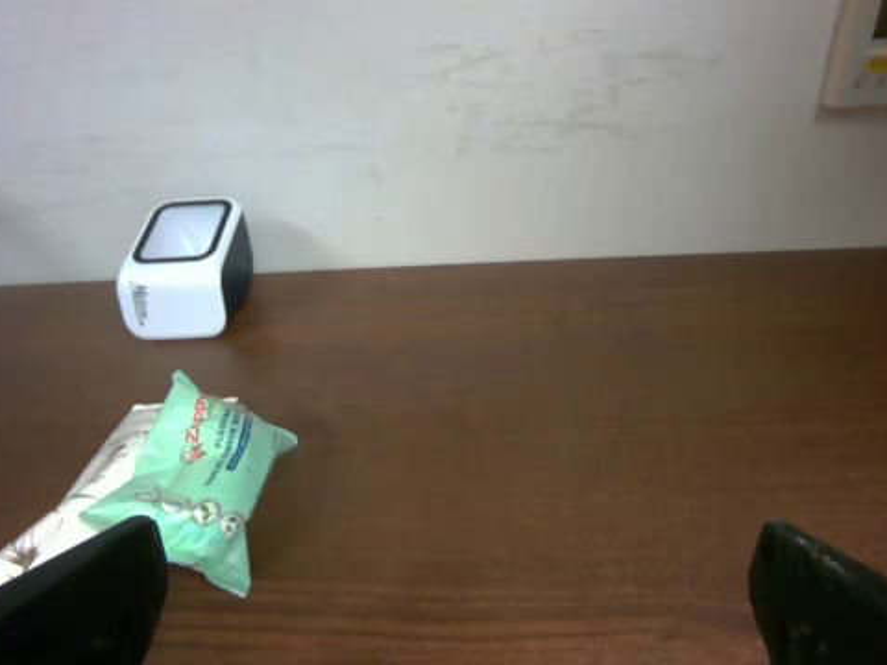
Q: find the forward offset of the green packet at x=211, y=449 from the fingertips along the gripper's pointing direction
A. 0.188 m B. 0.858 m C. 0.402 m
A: A
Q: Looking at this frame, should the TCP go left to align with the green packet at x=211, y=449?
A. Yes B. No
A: A
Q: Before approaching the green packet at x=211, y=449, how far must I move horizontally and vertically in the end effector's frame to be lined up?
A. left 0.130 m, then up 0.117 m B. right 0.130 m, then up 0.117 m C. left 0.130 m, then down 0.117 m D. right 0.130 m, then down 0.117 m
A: C
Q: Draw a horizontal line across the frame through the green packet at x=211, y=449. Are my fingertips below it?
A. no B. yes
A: B
